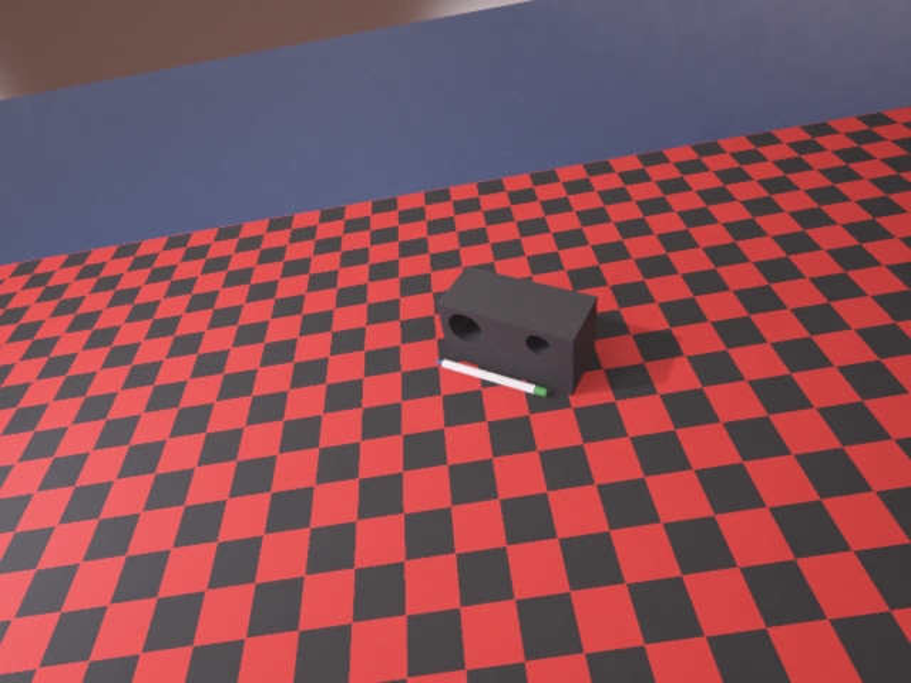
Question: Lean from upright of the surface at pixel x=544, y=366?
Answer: 0°

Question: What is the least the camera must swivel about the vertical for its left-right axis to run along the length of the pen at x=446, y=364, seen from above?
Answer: 27°

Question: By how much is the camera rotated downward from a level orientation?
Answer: 45°

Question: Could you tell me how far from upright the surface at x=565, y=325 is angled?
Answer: 90°

